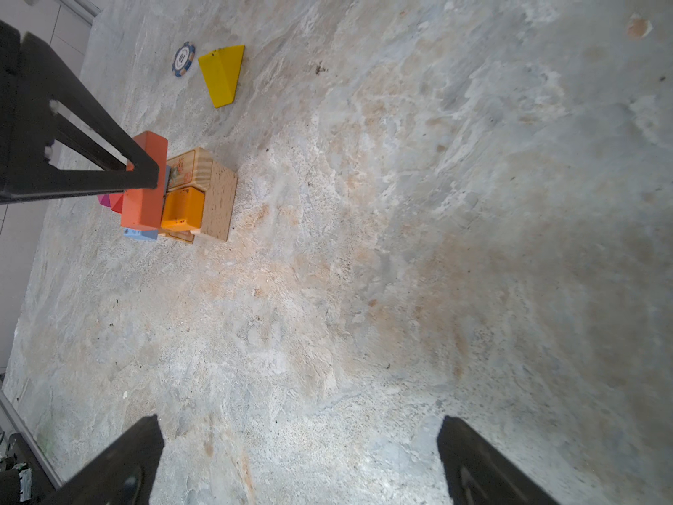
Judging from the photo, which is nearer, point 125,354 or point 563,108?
point 563,108

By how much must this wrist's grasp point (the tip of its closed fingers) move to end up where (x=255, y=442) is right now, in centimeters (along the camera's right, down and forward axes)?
(-4.4, 7.1, 10.1)

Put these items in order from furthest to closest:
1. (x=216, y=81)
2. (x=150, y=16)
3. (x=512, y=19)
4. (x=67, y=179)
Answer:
(x=150, y=16)
(x=216, y=81)
(x=512, y=19)
(x=67, y=179)

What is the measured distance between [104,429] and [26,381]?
0.280m

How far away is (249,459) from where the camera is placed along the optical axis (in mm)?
189

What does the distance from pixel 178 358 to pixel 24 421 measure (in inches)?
15.65

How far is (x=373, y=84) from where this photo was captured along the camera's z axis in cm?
21.2

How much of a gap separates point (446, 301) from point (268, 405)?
5.32 inches

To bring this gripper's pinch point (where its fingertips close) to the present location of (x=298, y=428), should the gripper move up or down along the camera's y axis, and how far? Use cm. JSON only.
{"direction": "down", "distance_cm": 5.3}

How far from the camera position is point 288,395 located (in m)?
0.188

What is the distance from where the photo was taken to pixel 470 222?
0.165m

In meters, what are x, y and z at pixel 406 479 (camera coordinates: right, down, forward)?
(0.036, 0.113, 0.149)

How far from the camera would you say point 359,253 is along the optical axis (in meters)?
0.188

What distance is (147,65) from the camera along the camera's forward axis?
387 mm

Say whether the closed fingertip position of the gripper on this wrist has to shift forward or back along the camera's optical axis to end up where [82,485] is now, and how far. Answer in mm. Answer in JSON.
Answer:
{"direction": "back", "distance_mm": 34}

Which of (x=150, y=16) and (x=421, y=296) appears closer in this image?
(x=421, y=296)

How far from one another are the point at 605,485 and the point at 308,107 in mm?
259

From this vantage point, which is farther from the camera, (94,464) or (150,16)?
(150,16)

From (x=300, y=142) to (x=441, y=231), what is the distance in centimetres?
12.8

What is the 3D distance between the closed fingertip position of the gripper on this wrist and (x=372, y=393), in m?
0.086

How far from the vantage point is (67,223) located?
1.393 feet

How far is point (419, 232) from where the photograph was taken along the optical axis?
175mm

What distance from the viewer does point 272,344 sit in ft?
0.661

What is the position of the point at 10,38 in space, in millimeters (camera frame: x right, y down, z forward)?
(-136, -85, 107)

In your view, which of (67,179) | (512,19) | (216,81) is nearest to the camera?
(67,179)

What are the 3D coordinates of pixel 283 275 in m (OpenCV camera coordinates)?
(-0.042, 0.017, 0.211)

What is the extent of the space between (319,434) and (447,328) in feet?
0.326
